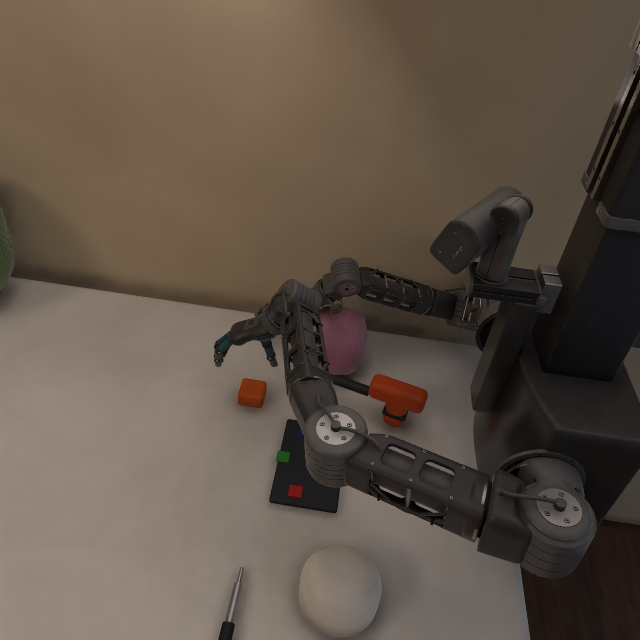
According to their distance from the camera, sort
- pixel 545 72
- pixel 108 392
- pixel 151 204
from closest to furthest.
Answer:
pixel 545 72 < pixel 108 392 < pixel 151 204

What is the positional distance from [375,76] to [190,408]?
84.4 cm

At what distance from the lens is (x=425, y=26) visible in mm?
1176

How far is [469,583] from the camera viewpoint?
3.589 feet

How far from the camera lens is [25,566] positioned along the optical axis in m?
1.048

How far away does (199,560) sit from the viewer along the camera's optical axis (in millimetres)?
1083

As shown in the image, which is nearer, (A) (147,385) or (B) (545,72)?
(B) (545,72)

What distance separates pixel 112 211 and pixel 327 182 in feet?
1.922

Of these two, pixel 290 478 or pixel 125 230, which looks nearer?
pixel 290 478

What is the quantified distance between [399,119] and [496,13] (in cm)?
27.6

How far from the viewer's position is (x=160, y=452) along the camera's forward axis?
125.8cm

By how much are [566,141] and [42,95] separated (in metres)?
1.202

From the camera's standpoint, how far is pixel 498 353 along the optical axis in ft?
2.982

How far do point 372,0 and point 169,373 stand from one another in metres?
0.940

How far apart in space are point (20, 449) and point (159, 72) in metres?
0.871

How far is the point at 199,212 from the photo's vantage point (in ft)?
4.987

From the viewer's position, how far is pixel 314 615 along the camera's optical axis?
984mm

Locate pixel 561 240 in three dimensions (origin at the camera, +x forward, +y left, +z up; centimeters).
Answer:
(143.7, -59.3, 19.5)

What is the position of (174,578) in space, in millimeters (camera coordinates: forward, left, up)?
(1054, 262, -465)

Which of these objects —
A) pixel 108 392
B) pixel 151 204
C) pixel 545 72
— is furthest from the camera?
pixel 151 204

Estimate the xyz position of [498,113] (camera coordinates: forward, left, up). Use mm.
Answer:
(1265, -386, 446)

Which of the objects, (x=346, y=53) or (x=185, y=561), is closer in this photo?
(x=185, y=561)

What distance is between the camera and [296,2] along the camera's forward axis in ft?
3.868
